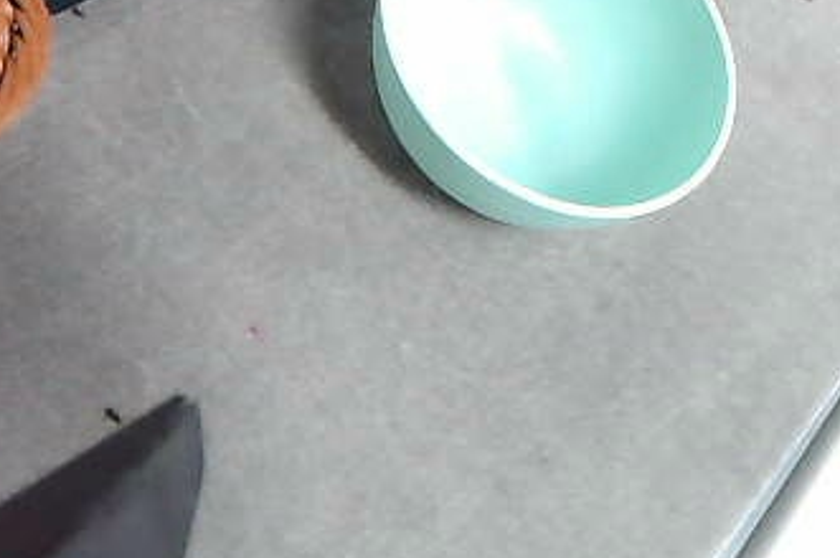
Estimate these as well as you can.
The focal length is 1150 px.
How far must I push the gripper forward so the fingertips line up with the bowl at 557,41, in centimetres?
30.4

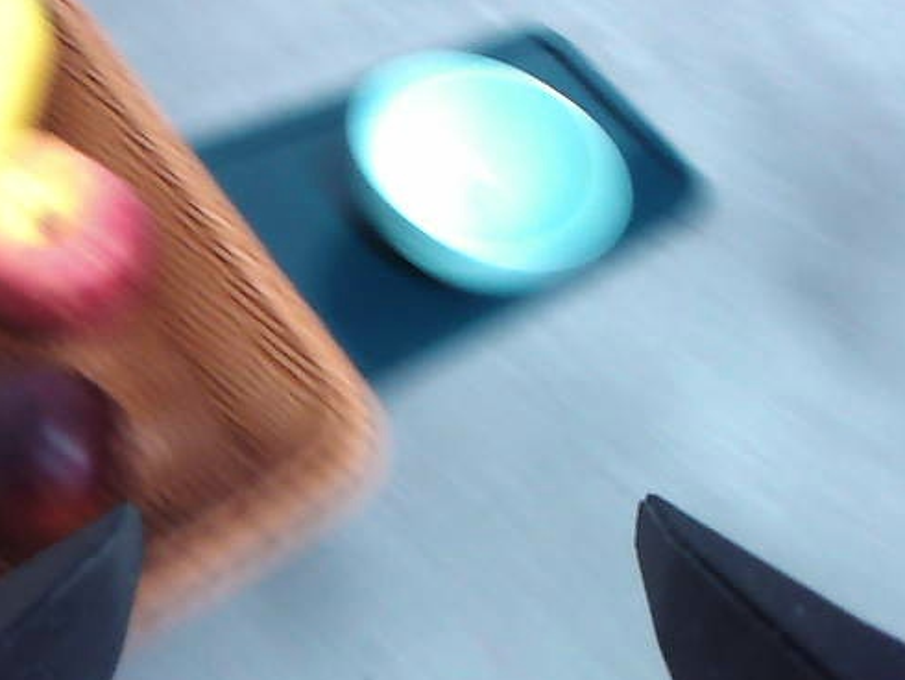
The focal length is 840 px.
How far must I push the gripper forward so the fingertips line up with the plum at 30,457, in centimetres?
12.4

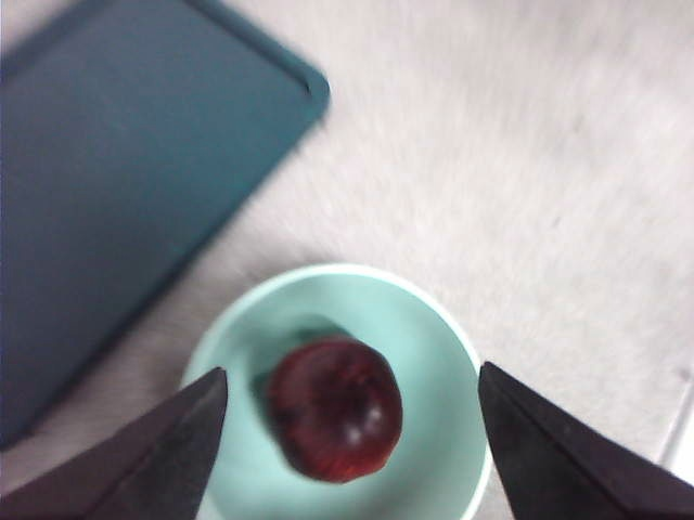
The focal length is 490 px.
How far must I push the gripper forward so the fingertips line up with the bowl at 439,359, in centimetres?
8.9

